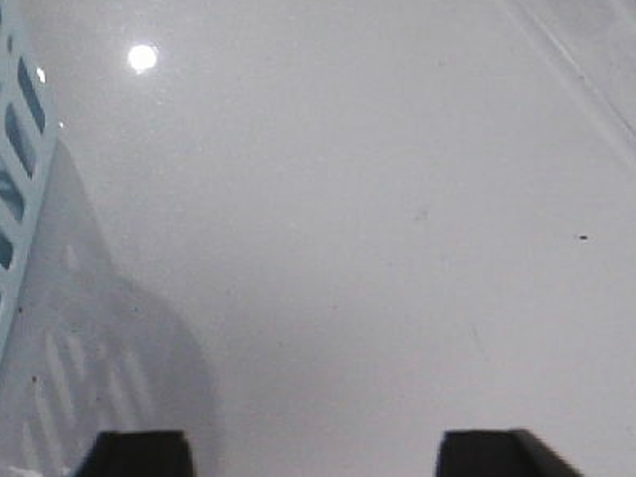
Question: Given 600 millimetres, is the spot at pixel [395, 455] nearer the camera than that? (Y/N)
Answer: Y

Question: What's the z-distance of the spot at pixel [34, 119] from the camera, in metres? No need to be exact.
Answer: 0.31 metres

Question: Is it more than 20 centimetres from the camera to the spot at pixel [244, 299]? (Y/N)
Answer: Y

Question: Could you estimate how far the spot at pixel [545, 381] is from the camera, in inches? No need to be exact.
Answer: 13 inches

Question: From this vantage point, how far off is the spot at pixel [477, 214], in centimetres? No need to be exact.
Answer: 35 centimetres

